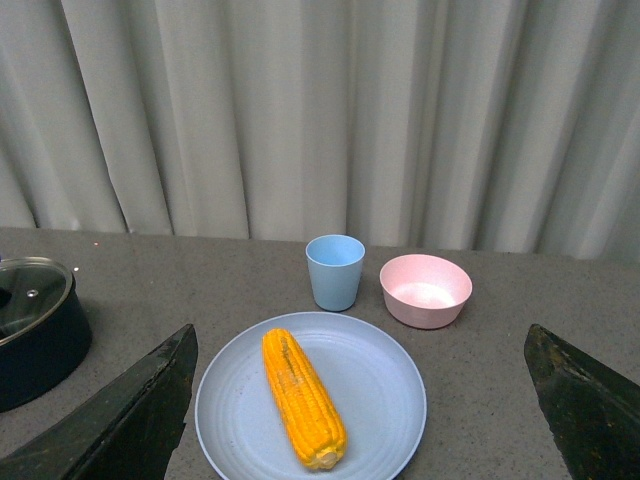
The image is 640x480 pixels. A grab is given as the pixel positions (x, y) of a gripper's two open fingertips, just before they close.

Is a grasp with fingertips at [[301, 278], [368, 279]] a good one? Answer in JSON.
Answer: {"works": true}

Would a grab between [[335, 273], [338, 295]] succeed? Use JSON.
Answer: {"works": true}

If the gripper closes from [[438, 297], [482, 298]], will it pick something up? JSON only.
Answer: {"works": true}

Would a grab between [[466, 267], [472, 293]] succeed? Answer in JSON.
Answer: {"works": false, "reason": "finger_hits_object"}

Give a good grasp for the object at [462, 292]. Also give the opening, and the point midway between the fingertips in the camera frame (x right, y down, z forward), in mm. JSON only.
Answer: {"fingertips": [[438, 306], [456, 336]], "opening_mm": 56, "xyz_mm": [157, 94, 494]}

